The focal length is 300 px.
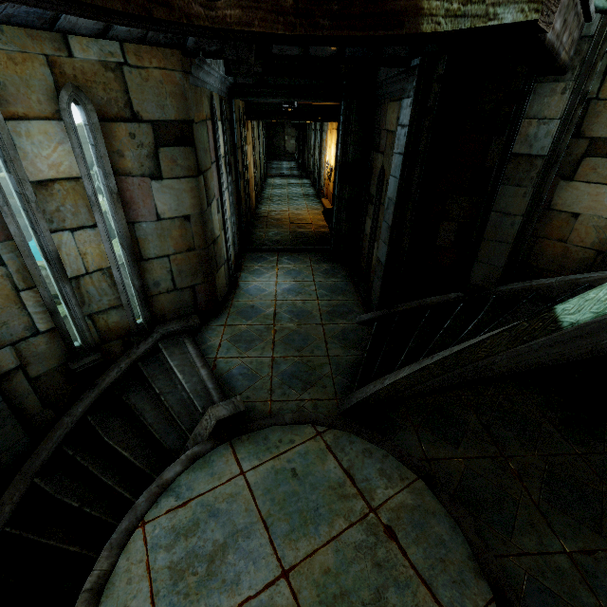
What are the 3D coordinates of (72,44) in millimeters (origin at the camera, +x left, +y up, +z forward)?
(2585, 2903, 3396)

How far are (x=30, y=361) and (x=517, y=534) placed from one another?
6173 millimetres

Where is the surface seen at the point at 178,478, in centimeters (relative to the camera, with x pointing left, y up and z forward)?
(137, -192, 332)

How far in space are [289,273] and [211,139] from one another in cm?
357

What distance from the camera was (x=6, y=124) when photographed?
3312 mm

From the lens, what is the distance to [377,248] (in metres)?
6.51

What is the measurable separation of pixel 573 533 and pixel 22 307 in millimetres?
6744

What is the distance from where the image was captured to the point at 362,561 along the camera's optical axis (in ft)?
8.95

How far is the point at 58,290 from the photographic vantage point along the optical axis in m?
4.54

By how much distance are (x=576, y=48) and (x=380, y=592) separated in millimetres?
5543

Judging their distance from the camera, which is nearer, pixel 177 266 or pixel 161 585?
pixel 161 585

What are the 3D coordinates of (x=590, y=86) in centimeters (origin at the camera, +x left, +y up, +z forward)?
(-311, 235, 329)

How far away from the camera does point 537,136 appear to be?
358cm

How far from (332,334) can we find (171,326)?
9.51 feet

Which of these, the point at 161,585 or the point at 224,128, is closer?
the point at 161,585

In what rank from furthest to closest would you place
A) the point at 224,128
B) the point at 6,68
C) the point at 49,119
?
the point at 224,128, the point at 49,119, the point at 6,68

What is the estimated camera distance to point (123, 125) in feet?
13.0

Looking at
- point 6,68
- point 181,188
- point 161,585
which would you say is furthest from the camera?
point 181,188

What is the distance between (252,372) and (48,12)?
14.5 feet

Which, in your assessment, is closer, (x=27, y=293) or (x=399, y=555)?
(x=399, y=555)

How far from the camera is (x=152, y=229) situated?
470 cm

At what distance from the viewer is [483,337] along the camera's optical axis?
8.64ft

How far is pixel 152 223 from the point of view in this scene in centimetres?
466
